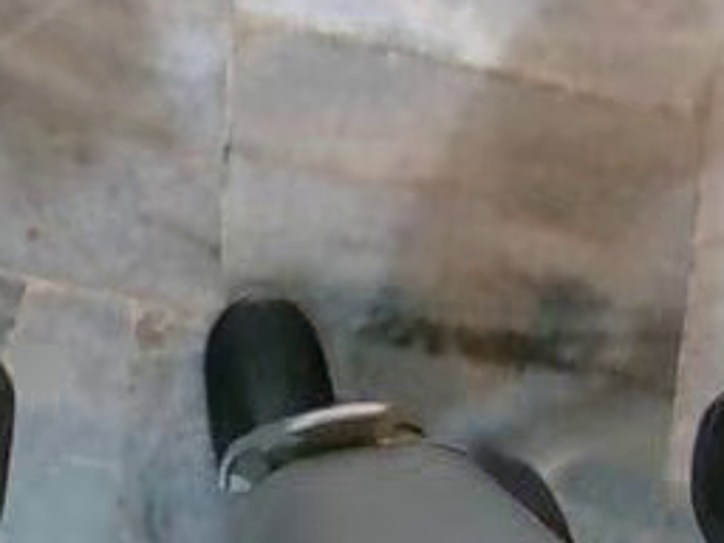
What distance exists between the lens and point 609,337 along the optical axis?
67.9 centimetres

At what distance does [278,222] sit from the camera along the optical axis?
651mm

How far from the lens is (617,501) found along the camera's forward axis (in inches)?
26.75

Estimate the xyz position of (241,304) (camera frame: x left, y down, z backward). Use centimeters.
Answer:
(6.9, 1.9, -64.0)

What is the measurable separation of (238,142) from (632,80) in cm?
23.3

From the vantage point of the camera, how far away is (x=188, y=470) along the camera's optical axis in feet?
2.11

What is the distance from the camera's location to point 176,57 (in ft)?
2.11

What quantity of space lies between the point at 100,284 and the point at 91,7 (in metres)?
0.15

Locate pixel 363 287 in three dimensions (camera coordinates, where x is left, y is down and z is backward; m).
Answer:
(0.001, 0.009, -0.658)

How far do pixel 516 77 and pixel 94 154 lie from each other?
0.25 meters

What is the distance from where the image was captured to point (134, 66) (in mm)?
640

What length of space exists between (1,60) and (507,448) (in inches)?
14.32

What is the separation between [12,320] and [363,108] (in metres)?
0.23

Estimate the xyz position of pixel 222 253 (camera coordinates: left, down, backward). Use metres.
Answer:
(0.081, -0.010, -0.646)

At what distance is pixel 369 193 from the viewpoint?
0.66m

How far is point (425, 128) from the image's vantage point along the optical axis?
665mm

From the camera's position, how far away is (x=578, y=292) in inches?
26.64

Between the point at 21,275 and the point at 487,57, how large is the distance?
294mm
